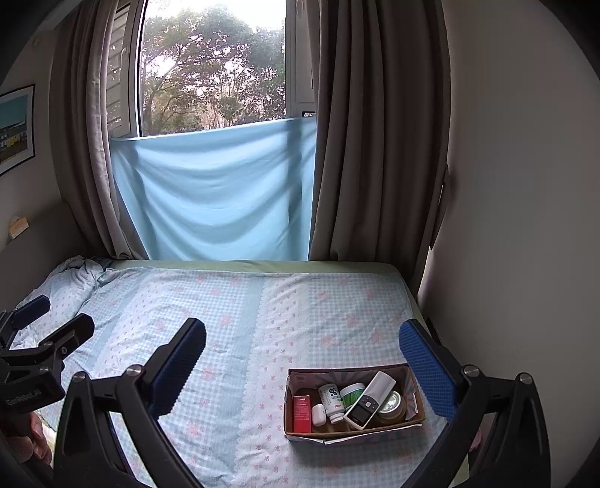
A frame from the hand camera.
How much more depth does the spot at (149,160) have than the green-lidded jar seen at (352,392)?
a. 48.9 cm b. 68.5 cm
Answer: a
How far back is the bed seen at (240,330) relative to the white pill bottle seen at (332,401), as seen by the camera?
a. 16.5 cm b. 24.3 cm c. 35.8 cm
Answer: b
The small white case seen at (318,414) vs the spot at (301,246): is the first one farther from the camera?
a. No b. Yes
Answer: a
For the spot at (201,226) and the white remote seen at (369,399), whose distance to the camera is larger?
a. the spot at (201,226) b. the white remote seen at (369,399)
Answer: a
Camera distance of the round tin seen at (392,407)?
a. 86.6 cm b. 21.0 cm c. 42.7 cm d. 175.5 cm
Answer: c
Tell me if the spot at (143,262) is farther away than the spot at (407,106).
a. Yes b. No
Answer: a
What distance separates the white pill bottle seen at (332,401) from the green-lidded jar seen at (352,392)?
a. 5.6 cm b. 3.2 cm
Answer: a
